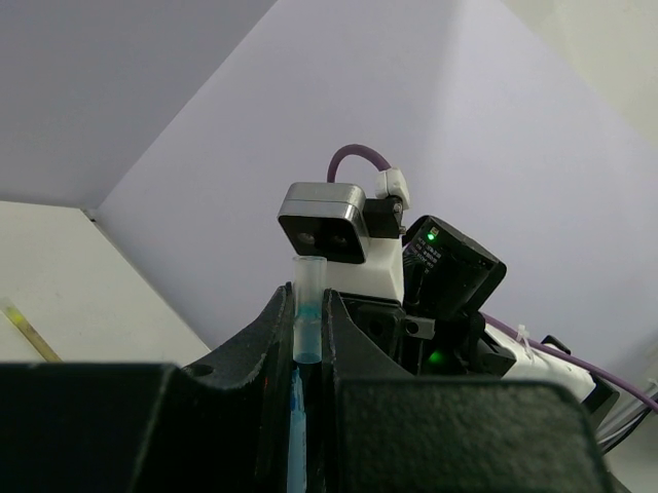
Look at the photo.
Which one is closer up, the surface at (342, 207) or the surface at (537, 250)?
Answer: the surface at (342, 207)
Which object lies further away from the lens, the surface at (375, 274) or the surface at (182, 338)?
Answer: the surface at (182, 338)
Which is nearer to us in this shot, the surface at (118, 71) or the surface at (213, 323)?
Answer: the surface at (118, 71)
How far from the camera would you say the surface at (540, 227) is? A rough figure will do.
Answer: roughly 74 cm
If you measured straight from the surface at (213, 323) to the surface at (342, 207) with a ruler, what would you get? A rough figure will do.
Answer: roughly 72 cm
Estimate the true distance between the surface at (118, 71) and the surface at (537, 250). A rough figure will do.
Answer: roughly 79 cm
